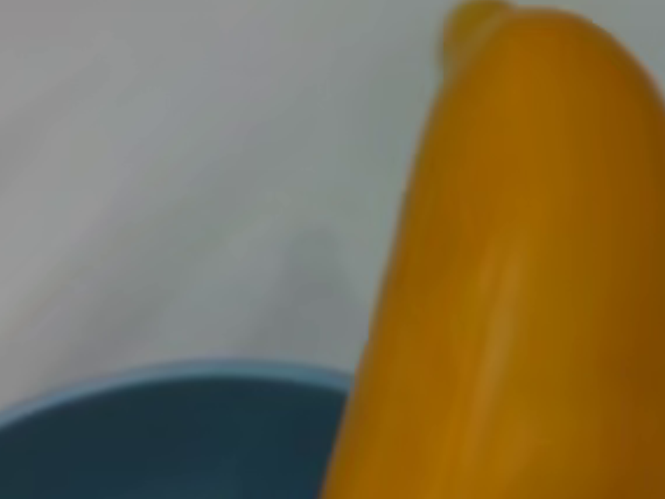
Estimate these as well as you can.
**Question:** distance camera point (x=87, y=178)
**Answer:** Approximately 37.7cm.

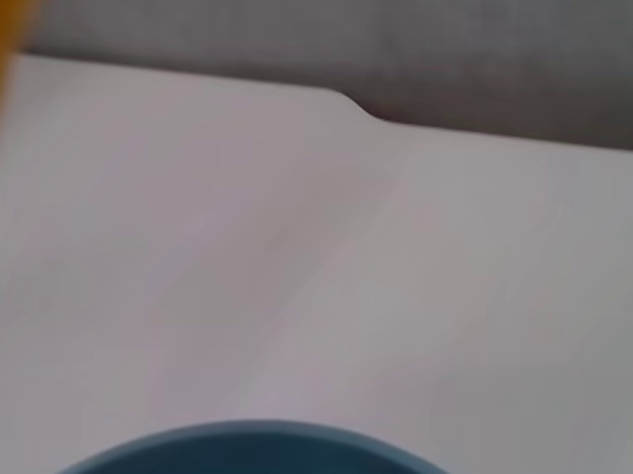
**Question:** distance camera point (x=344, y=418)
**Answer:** Approximately 41.8cm.

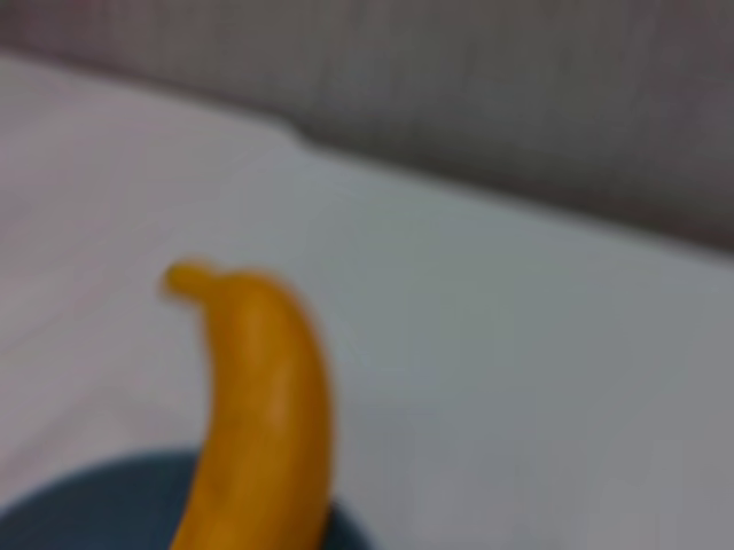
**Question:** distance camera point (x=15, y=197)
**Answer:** Approximately 54.0cm.

